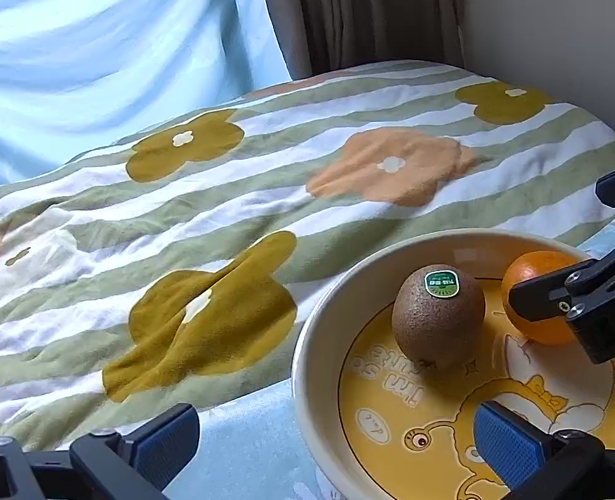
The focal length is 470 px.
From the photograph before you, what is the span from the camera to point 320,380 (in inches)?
9.16

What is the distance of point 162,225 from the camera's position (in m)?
0.78

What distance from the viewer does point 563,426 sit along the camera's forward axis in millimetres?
198

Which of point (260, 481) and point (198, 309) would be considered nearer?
point (260, 481)

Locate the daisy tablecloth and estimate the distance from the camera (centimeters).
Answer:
[243,465], 22.5 centimeters

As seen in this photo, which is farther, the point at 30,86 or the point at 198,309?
the point at 30,86

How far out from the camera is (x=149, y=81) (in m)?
1.33

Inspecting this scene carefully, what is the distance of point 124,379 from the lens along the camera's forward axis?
0.52 meters

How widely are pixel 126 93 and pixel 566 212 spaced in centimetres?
123.7

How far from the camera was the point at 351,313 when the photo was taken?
0.27 m

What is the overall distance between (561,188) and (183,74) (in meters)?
1.14

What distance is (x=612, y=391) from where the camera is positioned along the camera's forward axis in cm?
20.4

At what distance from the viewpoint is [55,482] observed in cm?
8.4

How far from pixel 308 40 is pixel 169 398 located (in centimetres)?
119.8

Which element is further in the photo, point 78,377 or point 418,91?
point 418,91

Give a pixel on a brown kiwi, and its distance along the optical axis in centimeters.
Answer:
[438, 320], 23.0 centimeters

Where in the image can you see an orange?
(535,265)

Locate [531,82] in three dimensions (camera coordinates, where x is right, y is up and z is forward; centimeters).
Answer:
(60.4, 47.7, 113.7)

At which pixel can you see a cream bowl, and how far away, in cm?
(325, 332), 25.1 cm

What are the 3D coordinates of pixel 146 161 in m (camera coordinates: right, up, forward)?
(-0.341, 0.193, 0.954)

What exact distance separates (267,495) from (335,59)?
54.13 inches
